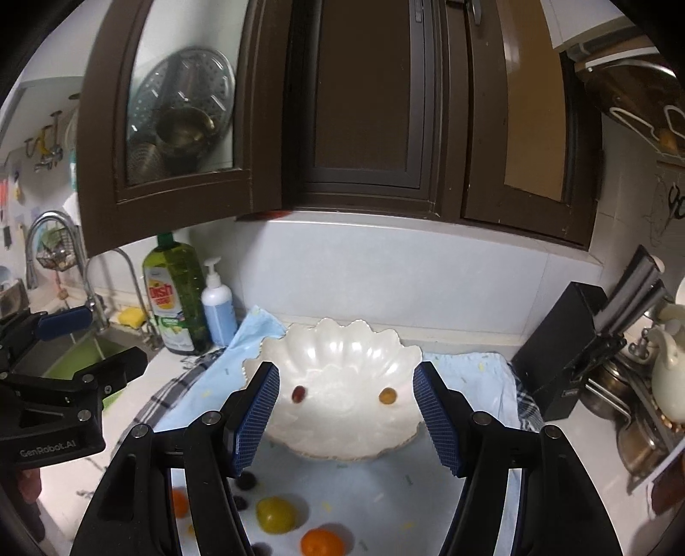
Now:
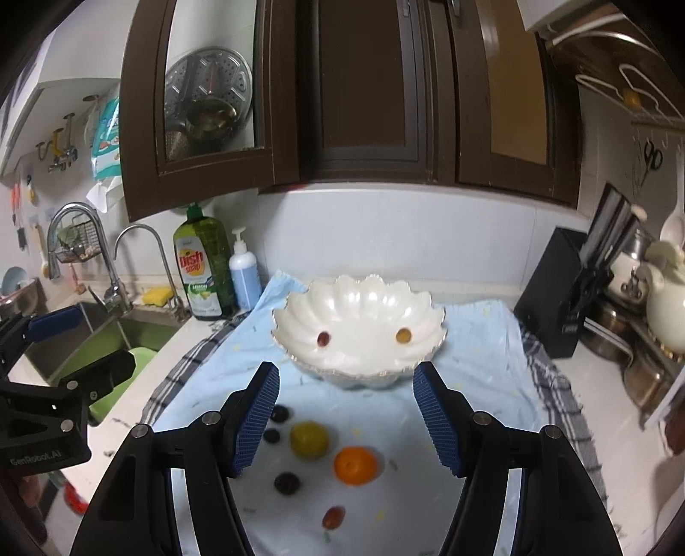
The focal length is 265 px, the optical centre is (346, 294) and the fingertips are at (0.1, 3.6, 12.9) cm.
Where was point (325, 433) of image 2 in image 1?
[292, 510]
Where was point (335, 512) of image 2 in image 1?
out of view
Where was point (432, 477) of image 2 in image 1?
[407, 547]
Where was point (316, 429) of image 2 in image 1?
[282, 507]
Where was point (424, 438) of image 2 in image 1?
[397, 517]
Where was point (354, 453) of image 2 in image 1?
[321, 537]
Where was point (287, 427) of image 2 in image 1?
[254, 497]
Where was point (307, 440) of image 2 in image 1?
[272, 519]
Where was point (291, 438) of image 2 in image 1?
[257, 512]
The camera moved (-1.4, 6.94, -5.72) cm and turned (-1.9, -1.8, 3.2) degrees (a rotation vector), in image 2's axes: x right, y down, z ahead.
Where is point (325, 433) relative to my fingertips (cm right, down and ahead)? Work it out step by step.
Match in image 1: (292, 510)
Lens distortion: too large to triangulate
Estimated depth ≈ 26.5 cm
Right of the camera ≈ -2.4 cm
Down from the camera ≈ 15.5 cm
From the fingertips = (right, down, depth) − fingertips = (-2.4, 15.5, 26.5) − (0.1, 3.6, 12.9) = (-2.5, 11.9, 13.6) cm
If I closed now, would that point be between the fingertips? no
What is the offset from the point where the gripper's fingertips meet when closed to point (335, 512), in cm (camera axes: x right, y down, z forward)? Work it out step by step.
Match in image 1: out of view, so can't triangulate
Estimated depth ≈ 19.9 cm
Right of the camera ≈ -1.1 cm
Down from the camera ≈ 22.1 cm
From the fingertips = (right, down, depth) − fingertips = (-1.1, 22.1, 19.9) − (0.1, 3.6, 12.9) = (-1.2, 18.5, 7.0) cm
If I closed now, would that point be between the fingertips? no
